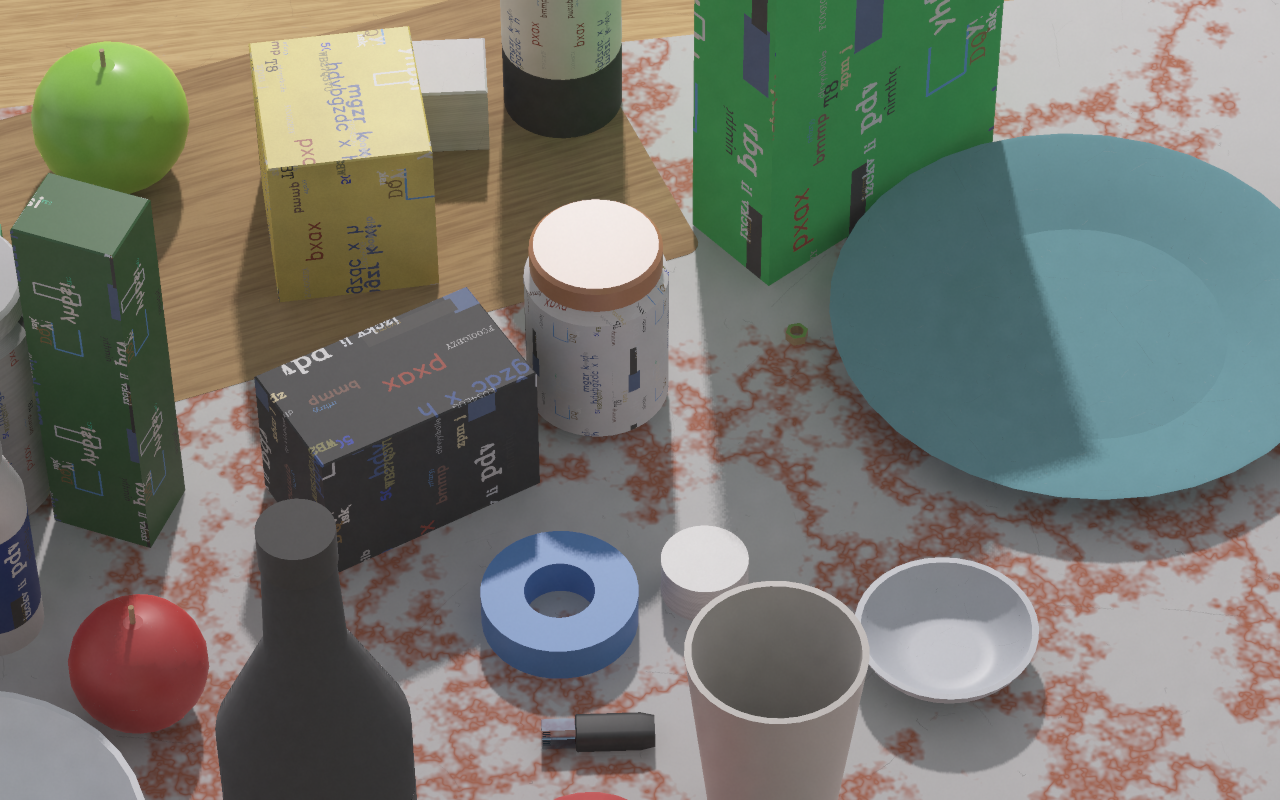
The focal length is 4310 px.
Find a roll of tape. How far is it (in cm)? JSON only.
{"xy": [565, 636], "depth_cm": 191.4}
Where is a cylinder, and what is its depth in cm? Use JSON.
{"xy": [701, 568], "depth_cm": 193.8}
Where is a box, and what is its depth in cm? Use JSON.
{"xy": [345, 163], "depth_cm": 202.0}
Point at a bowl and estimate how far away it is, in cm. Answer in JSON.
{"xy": [947, 629], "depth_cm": 193.5}
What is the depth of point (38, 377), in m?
1.913
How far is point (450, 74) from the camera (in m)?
2.132
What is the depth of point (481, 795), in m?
1.877
